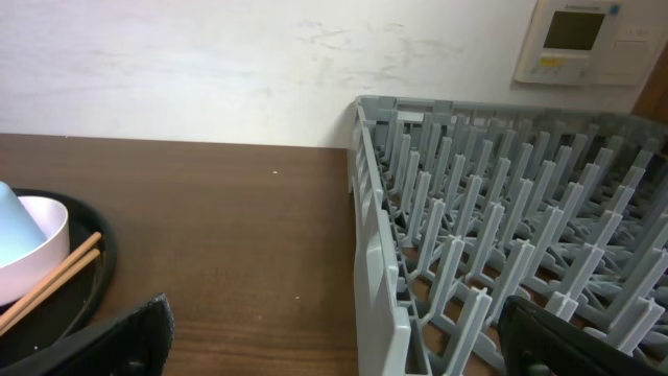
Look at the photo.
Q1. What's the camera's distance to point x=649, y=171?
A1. 50.9 cm

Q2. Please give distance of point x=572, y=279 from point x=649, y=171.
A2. 37.3 cm

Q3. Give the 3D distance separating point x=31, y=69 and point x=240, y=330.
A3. 57.8 cm

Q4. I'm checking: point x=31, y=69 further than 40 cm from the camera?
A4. yes

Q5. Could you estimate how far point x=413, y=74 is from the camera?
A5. 56.6 cm

